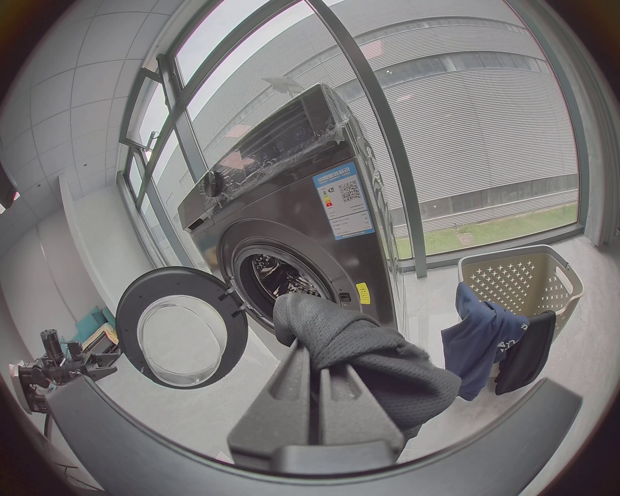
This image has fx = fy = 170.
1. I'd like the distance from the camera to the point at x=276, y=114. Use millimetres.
217 mm
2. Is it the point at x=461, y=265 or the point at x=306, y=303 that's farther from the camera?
the point at x=461, y=265
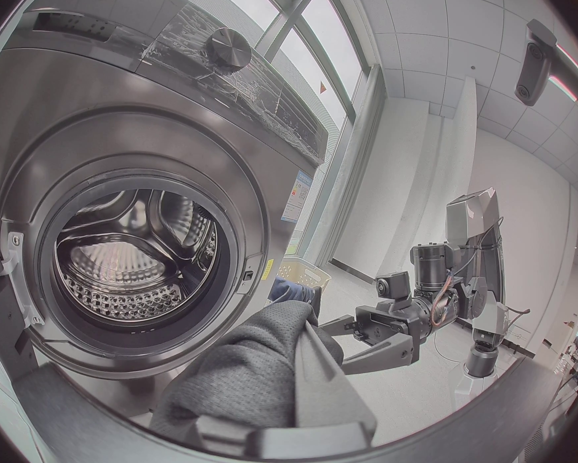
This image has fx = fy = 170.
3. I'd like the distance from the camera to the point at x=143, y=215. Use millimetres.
372 mm
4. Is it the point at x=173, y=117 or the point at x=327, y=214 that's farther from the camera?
the point at x=327, y=214
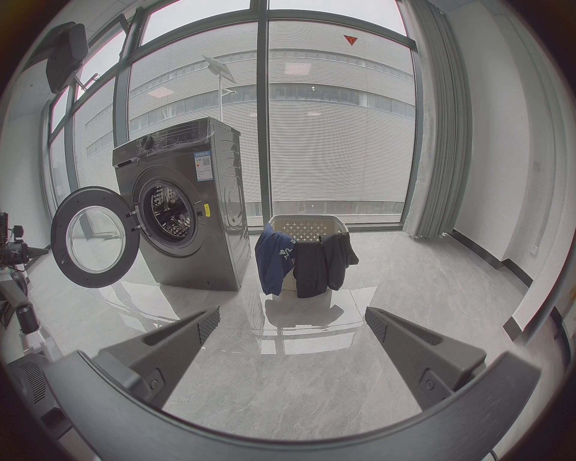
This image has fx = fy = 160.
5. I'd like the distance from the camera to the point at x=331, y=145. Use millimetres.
1194 mm
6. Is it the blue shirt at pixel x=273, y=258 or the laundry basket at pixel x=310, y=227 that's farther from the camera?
the laundry basket
